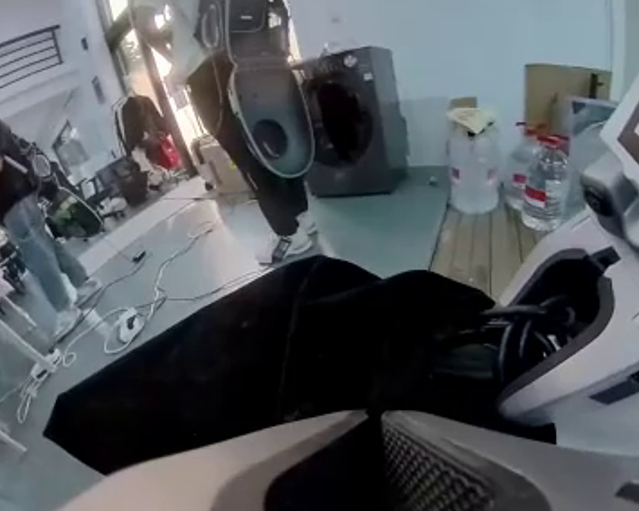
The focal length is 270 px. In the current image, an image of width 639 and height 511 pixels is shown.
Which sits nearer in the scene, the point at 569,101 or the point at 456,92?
the point at 569,101

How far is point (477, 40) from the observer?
1374mm

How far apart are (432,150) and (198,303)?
1807 millimetres

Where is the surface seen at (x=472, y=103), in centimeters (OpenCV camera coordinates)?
(103.3, -111.9, 162.1)

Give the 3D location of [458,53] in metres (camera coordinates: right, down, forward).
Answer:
(0.867, -1.421, 1.487)

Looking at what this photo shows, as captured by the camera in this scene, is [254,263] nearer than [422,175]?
Yes

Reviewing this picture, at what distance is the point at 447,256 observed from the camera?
1.14 meters

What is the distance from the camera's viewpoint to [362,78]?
1289 millimetres

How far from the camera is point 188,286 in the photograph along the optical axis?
4.622ft

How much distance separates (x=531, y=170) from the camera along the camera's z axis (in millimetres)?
1181

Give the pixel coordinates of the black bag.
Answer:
[258,357]

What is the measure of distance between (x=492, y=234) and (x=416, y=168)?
982mm

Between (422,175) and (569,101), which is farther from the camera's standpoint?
(422,175)

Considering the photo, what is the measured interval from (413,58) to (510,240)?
1478 millimetres

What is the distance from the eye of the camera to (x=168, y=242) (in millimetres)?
2050

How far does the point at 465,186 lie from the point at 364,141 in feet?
2.07

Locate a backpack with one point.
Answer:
(233, 17)

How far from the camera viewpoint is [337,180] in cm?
176.2

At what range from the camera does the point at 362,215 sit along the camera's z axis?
5.125 ft
